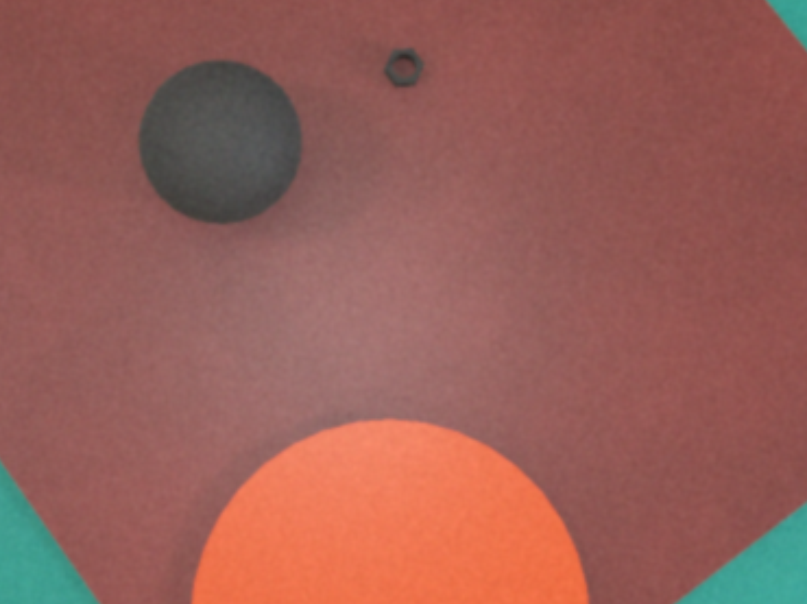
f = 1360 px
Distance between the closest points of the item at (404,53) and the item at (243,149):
0.032 m
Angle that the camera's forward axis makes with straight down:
8°
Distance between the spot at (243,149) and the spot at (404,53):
0.066 m
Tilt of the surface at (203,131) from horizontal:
10°
